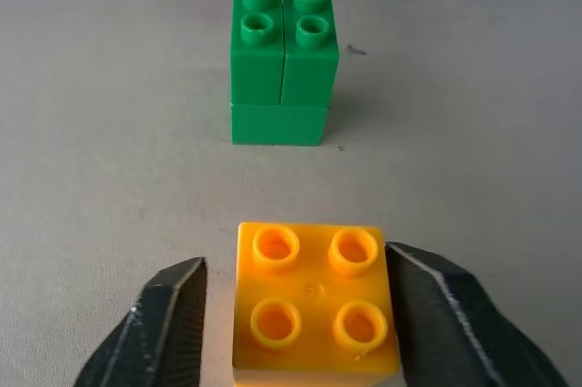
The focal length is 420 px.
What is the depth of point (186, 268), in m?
0.101
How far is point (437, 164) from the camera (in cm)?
14.1
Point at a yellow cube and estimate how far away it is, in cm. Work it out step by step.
Position in the image: (314, 308)
Opposite edges: (234, 308), (392, 312)
Span in pixels = sqrt((392 - 234)^2 + (312 - 308)^2) = 158 px
Real span: about 3.2 cm
Depth = focal length * real span / span in pixels = 420 * 3.2 / 158 = 8.5 cm
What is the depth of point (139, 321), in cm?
7.3
